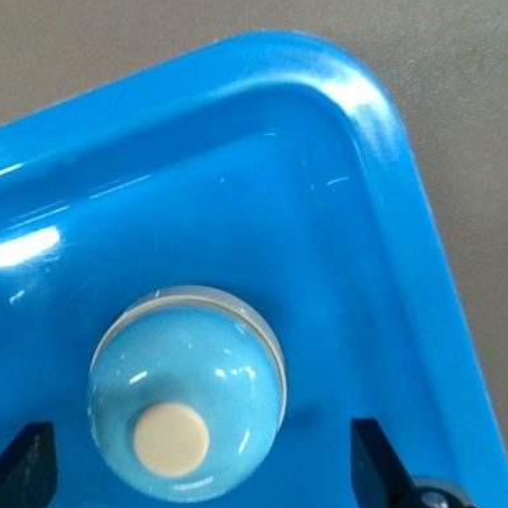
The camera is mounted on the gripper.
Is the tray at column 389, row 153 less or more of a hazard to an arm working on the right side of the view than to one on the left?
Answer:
more
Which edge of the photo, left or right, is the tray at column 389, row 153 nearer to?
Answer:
right
